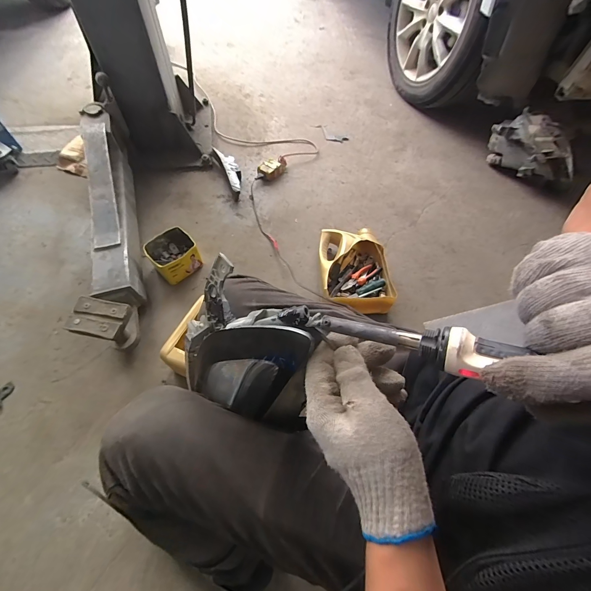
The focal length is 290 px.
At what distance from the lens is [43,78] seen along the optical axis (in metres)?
1.516

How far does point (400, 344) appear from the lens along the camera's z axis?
20.7 cm

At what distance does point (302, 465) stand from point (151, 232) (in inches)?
37.21

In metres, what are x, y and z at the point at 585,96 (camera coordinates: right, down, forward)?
(1.114, -0.765, 1.126)

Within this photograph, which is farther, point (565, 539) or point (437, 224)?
point (437, 224)

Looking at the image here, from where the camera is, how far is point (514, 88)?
1.243m

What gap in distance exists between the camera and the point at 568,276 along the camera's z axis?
0.160 meters

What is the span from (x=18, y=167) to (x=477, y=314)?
5.744 ft

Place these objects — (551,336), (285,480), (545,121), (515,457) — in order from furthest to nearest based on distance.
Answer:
(545,121) → (285,480) → (515,457) → (551,336)

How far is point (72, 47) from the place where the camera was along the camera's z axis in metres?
1.715

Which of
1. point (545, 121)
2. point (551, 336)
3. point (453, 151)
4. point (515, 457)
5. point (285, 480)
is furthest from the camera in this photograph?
point (453, 151)

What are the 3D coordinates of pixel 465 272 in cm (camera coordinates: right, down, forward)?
(58.0, -7.8, 100.1)

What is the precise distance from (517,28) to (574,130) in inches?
26.64

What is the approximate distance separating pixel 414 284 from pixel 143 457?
2.889ft

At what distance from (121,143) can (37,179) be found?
0.395m

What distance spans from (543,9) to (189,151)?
4.352ft

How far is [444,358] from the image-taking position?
0.603 feet

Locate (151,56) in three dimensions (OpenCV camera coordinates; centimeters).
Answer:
(-49.0, -81.3, 99.5)

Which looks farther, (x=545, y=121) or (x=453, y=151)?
(x=453, y=151)

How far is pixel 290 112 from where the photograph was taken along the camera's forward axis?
1.479 m

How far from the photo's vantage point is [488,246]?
107.4 centimetres

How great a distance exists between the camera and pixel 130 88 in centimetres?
102.0

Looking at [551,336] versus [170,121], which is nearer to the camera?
[551,336]
